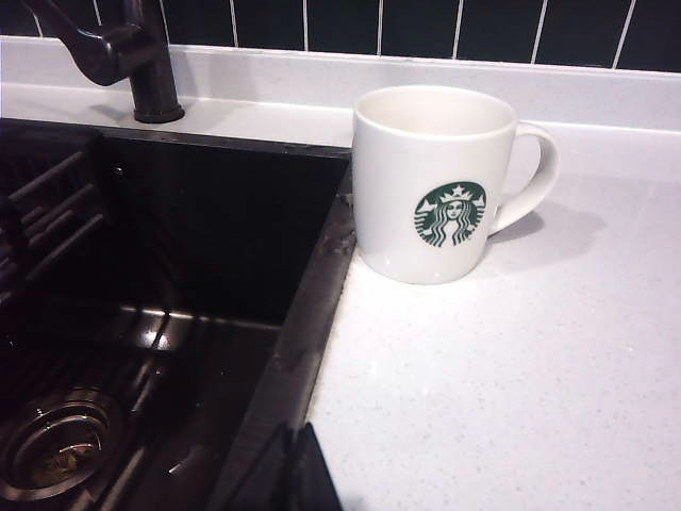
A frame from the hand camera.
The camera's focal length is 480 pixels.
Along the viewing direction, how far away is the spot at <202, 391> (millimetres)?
I'd say 457 millimetres.

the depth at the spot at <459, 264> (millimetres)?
That's 276 millimetres.

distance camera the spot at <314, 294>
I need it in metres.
Its depth is about 0.265 metres.

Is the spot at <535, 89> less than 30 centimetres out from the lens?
No.

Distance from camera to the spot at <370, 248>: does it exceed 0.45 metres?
No.

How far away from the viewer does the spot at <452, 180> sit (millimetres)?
Roughly 239 millimetres from the viewpoint.

